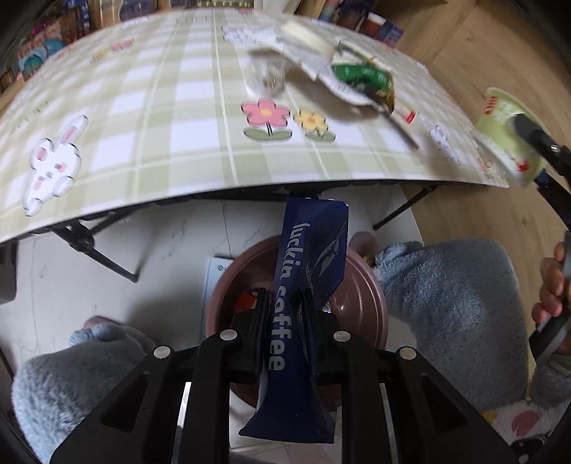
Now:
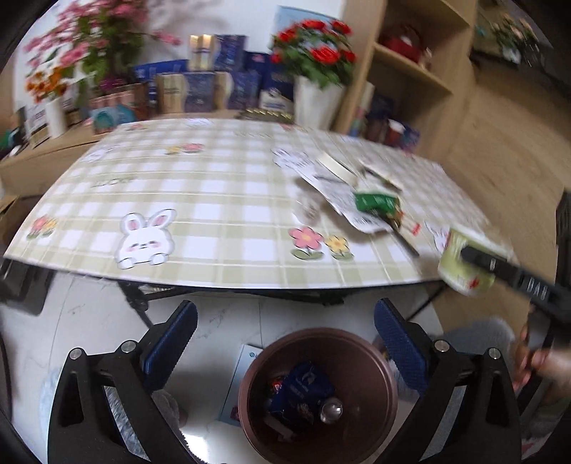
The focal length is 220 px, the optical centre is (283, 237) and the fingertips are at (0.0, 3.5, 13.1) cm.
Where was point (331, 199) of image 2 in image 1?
[300, 60]
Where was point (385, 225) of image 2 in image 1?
[375, 103]
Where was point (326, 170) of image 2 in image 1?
[291, 36]
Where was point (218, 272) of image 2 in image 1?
[134, 180]
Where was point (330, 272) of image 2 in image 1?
[303, 157]
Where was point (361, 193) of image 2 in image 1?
[340, 64]
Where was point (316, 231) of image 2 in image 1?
[279, 104]
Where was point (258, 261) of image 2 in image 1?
[193, 150]
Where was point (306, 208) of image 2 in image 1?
[265, 76]
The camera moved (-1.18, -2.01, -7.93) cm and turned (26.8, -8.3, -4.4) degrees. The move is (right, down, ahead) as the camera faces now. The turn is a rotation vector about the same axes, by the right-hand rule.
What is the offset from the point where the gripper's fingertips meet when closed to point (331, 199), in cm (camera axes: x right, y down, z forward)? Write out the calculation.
Match in image 1: (300, 60)
Lens distortion: too large to triangulate
Depth by eye ≈ 27.0 cm
Right of the camera = (x - centre x) * depth / focal length = (331 - 283) * 27.0 / 220 = 5.9 cm
Down from the camera = (y - centre y) * depth / focal length = (199 - 237) * 27.0 / 220 = -4.7 cm
From the fingertips = (right, down, depth) - fingertips = (5.9, -4.7, 27.0) - (0.0, 3.5, 13.1) = (5.9, -8.2, 13.9) cm
Between the fingers? no
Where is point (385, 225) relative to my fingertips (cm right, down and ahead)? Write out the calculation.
Match in image 1: (375, 103)
Lens distortion: too large to triangulate
Depth by eye ≈ 29.1 cm
Right of the camera ≈ 14.5 cm
Down from the camera ≈ -1.7 cm
From the fingertips = (right, down, depth) - fingertips = (14.5, -1.7, 29.1) - (0.0, 3.5, 13.1) = (14.5, -5.2, 16.0) cm
Between the fingers? no
